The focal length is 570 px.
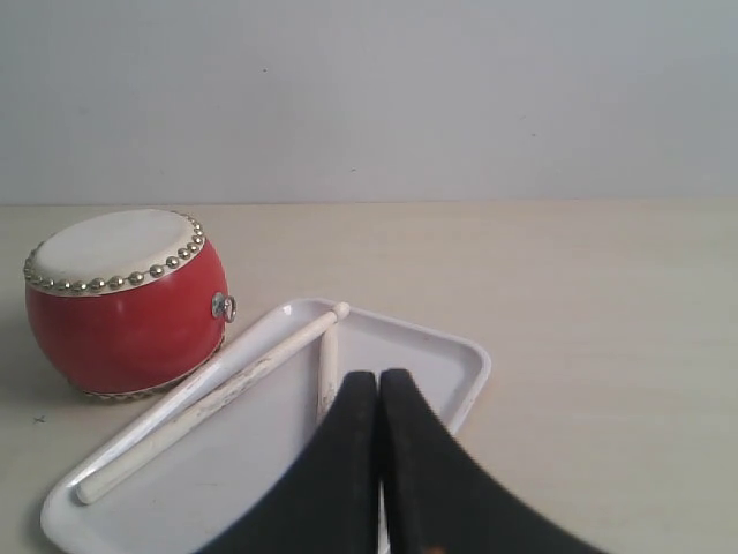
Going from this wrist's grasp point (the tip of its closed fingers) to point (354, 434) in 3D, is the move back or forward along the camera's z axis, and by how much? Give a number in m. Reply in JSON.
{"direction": "back", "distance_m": 0.031}

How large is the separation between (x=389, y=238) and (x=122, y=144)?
338mm

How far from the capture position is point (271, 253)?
59.0cm

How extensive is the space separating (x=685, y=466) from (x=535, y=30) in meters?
0.41

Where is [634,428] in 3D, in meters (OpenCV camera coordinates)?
(0.170, 0.114, 0.365)

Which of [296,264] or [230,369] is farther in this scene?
[296,264]

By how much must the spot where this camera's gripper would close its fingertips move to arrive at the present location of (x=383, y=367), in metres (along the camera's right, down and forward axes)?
(0.010, 0.054, 0.301)

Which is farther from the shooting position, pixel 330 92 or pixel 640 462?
pixel 330 92

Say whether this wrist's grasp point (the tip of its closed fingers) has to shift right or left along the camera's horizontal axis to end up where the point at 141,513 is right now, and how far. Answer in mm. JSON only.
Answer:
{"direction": "left", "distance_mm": 130}

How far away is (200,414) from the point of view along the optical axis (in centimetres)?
38.6

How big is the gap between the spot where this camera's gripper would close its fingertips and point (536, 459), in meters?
0.26

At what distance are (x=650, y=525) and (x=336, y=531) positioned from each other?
30.9 centimetres

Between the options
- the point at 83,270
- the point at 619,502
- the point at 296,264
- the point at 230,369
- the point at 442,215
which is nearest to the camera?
the point at 619,502

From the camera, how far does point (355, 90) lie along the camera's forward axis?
61.2 cm

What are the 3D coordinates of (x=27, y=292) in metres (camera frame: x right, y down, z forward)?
(-0.223, 0.028, 0.376)

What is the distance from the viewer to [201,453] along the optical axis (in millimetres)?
361

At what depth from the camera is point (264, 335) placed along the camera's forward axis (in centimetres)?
46.6

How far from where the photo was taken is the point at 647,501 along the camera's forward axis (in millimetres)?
319

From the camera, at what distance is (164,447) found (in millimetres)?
362

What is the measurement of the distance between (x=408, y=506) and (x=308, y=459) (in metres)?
0.02

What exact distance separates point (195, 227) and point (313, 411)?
0.515 ft

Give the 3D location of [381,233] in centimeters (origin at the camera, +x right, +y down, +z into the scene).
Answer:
(1.5, -1.7, 61.7)

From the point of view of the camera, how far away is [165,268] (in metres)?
0.38

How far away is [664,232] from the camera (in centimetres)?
59.2

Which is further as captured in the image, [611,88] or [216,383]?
[611,88]

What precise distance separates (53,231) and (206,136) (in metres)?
0.20

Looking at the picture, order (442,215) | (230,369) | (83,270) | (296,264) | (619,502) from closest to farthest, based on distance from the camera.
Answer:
(619,502) → (83,270) → (230,369) → (296,264) → (442,215)
